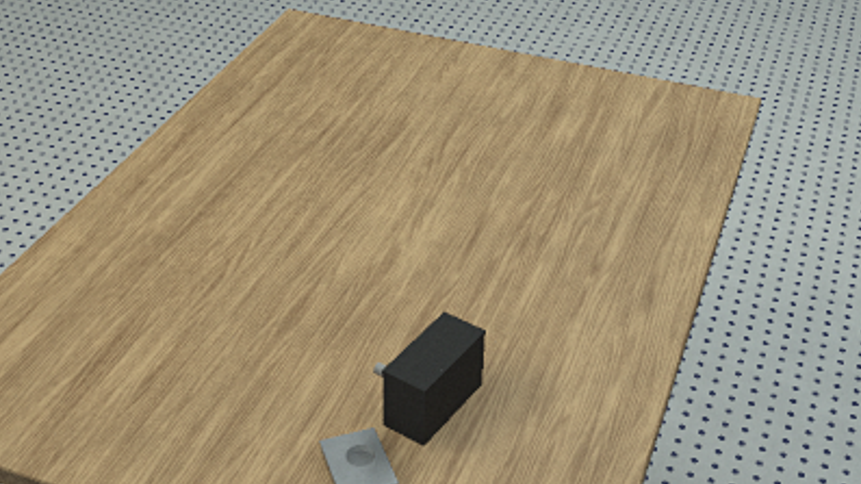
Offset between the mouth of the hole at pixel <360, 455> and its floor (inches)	0.3 inches
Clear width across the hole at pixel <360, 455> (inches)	1.1 inches
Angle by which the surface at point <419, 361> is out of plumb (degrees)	90 deg
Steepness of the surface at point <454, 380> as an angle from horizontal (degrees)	89 deg
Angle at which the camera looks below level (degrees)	37 deg
